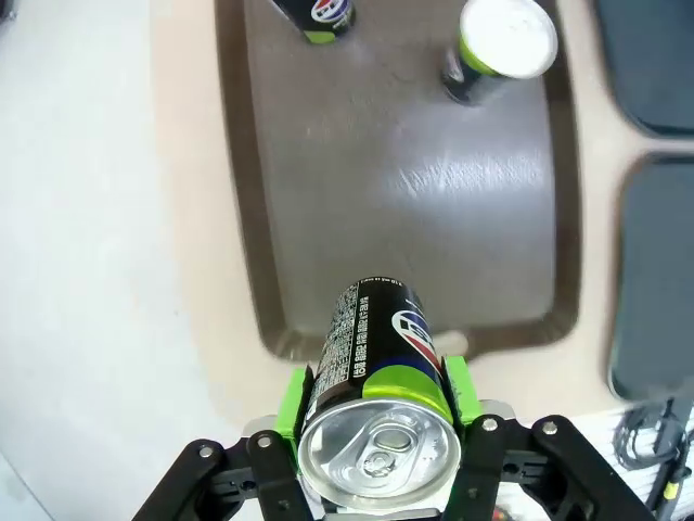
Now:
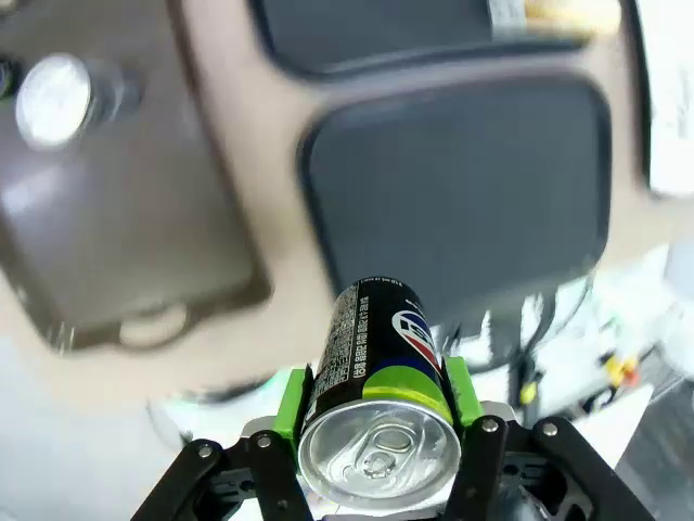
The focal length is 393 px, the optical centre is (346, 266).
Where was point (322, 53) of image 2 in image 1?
[649, 107]
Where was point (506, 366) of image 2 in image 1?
[662, 461]
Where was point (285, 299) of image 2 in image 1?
[566, 339]
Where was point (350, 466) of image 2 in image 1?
moved
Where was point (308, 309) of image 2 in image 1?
[580, 355]
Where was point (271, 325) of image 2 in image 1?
[540, 366]
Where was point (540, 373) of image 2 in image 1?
[689, 471]
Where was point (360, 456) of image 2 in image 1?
moved
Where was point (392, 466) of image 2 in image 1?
moved
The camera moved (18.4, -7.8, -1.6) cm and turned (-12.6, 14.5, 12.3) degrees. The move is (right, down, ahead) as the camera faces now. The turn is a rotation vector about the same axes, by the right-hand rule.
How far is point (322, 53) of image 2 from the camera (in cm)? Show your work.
Same point in image 1: (649, 107)
Lens distortion: too large to triangulate
Depth ≈ 28.8 cm
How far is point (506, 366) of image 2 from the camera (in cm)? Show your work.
Same point in image 1: (662, 461)
Lens distortion: too large to triangulate
Depth ≈ 70.3 cm
